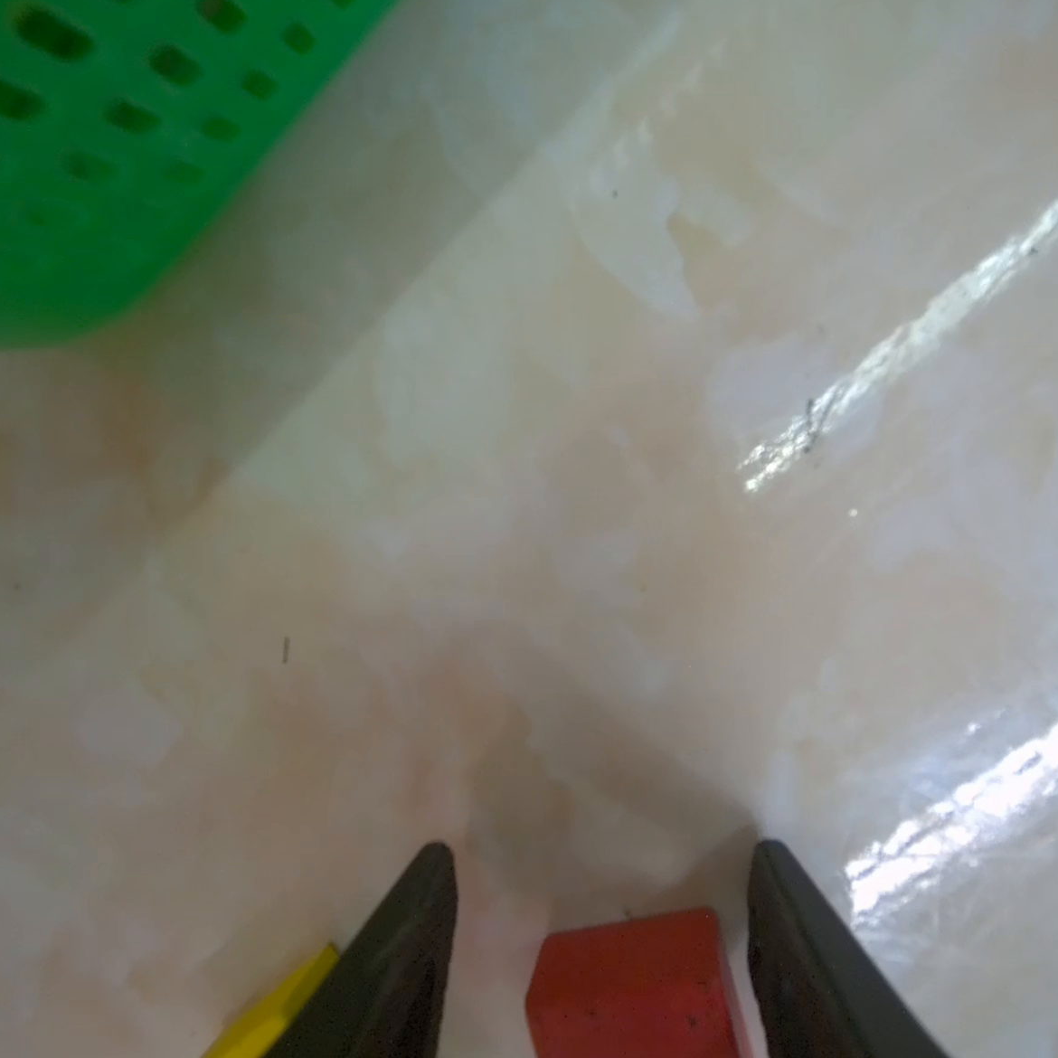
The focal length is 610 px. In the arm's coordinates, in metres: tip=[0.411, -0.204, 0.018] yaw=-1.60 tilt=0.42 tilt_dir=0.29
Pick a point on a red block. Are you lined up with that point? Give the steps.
Red block: pixel (628, 990)
Going straight down, the gripper lands at: (613, 849)
Offset right in the image ≈ 0.004 m
Offset up in the image ≈ -0.012 m
Image right, in the arm's axes = (cos(yaw), sin(yaw)) = (cos(-1.60), sin(-1.60)) = (-0.029, -1.000)
Image up, in the arm's axes = (-sin(yaw), cos(yaw)) = (1.000, -0.029)
Move = offset right × image right + offset up × image up = 0.004 × (-0.029, -1.000) + (-0.012) × (1.000, -0.029) = (-0.012, -0.004) m
Goal = tip + move = (0.411, -0.204) + (-0.012, -0.004) = (0.399, -0.208) m
Distance to move = √((-0.012)² + (-0.004)²) = 0.013 m
Lined up (within 0.02 m)? 0.013 < 0.02, so yes
